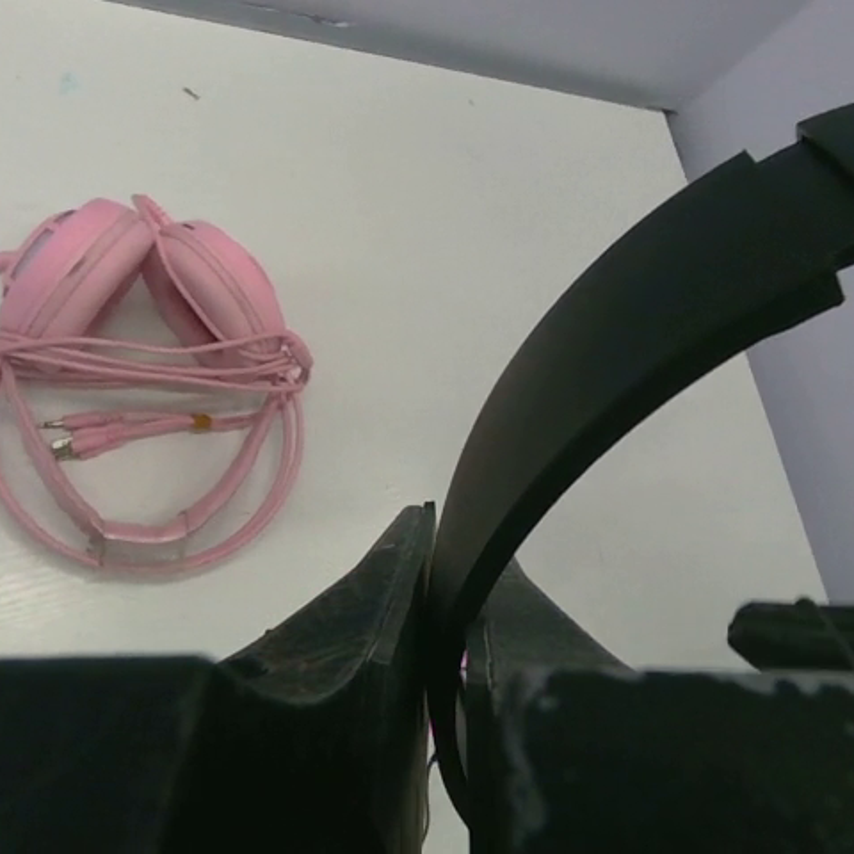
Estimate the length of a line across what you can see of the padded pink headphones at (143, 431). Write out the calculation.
Real span ≈ 21.6 cm
Endpoints: (141, 567), (147, 197)
Apparent span = √((147 - 141)² + (567 - 197)²) = 370 px
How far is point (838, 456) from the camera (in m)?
0.850
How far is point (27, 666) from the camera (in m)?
0.035
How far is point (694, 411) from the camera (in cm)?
79.8
